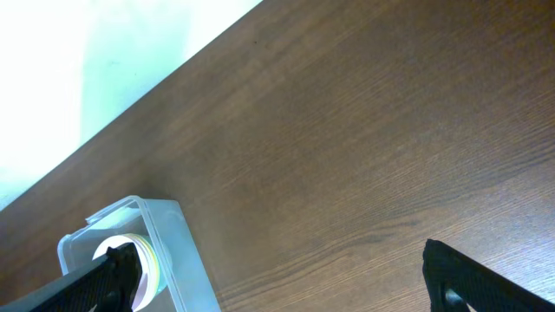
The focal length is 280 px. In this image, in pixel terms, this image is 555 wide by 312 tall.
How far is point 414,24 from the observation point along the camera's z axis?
39.0 cm

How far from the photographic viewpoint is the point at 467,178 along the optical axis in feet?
1.144

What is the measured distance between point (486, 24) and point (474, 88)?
8.6 centimetres

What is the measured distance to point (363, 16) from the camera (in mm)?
416

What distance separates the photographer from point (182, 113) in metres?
0.510

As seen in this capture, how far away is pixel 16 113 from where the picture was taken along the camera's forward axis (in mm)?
453

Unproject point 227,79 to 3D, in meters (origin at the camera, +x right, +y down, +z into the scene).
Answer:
(-0.082, -0.131, 0.486)

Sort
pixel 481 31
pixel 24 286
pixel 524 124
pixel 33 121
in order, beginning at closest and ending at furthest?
pixel 524 124
pixel 481 31
pixel 33 121
pixel 24 286

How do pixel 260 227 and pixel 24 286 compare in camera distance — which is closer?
pixel 260 227

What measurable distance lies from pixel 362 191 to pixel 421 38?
22.7 centimetres

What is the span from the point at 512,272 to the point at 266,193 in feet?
1.051

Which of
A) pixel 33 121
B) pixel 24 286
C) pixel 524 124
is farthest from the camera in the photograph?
pixel 24 286

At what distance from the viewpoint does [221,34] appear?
19.70 inches

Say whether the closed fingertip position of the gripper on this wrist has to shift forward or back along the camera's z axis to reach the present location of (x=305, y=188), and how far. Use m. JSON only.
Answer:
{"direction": "forward", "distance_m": 0.323}

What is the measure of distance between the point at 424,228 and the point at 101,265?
1.232ft

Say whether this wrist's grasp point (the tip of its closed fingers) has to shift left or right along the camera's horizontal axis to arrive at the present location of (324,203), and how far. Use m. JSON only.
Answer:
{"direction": "right", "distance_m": 0.072}

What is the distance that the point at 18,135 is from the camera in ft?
1.624

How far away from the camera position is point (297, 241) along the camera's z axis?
0.415 meters

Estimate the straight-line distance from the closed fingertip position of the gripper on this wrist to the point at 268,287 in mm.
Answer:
366

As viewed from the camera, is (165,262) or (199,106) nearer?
(165,262)

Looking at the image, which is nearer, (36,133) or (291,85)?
(291,85)

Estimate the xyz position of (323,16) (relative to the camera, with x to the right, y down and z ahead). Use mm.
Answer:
(75, -216, 438)

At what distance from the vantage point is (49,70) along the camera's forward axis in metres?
0.415

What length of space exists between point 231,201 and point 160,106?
234 millimetres

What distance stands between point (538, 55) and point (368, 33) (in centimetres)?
20.5

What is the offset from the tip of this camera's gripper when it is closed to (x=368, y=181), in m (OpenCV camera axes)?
(0.129, 0.002, 0.294)

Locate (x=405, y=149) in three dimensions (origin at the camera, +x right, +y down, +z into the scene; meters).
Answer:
(0.175, -0.007, 0.377)
